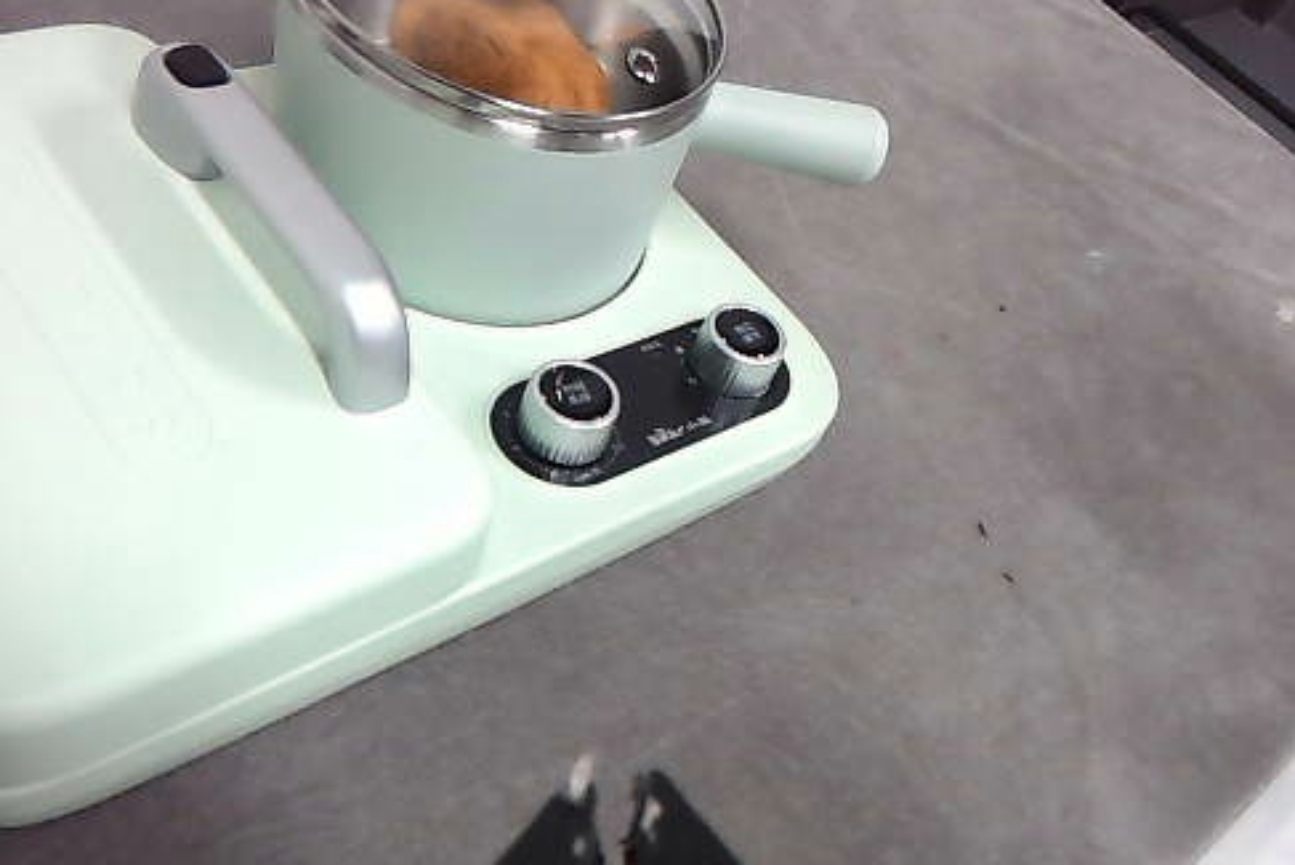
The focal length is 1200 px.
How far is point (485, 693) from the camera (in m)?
0.423
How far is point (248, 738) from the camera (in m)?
0.389
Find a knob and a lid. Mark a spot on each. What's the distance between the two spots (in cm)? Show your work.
Knob: pixel (570, 405), depth ≈ 40.9 cm
Lid: pixel (517, 6), depth ≈ 41.5 cm
Difference in the image plane ≈ 13.8 cm
Depth difference = 41.5 − 40.9 = 0.6 cm
Straight-line distance = √(difference in the image plane² + depth difference²) = √(13.8² + 0.6²) = 13.8 cm
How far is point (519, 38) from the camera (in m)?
0.415
